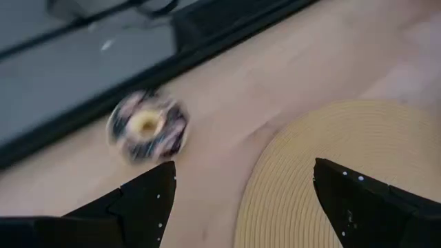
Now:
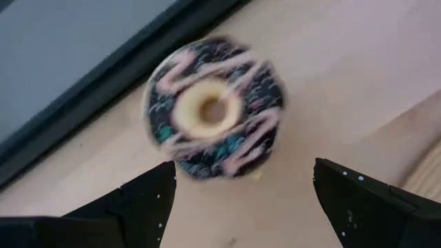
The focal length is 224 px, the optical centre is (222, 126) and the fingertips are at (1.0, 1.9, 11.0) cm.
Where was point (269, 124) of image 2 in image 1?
[178, 129]
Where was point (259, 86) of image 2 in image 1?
[173, 113]
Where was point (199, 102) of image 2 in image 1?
[142, 121]
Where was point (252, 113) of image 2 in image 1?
[170, 125]
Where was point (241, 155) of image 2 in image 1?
[163, 145]
